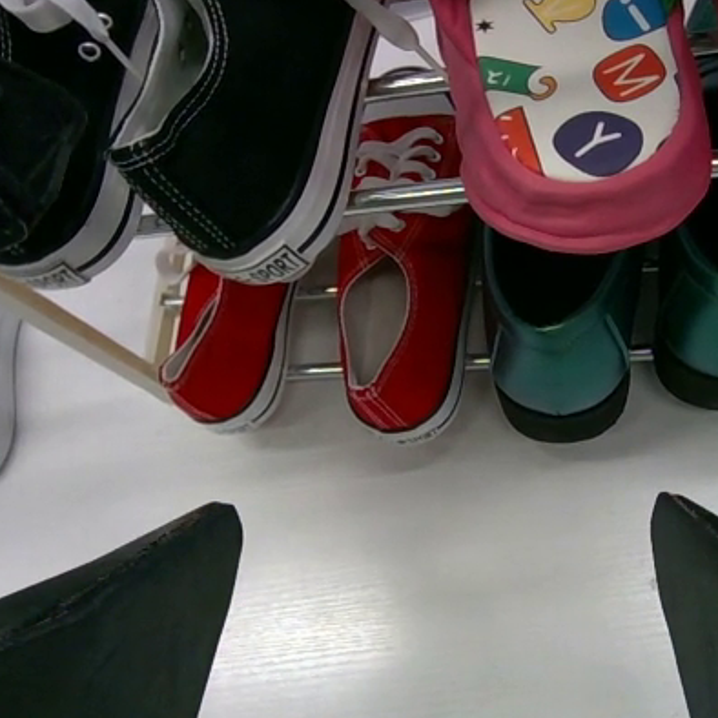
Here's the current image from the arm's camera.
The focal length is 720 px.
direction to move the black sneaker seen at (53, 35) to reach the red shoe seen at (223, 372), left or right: right
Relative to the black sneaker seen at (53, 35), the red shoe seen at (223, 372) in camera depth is farther.
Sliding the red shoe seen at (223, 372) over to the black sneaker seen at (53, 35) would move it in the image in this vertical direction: up.
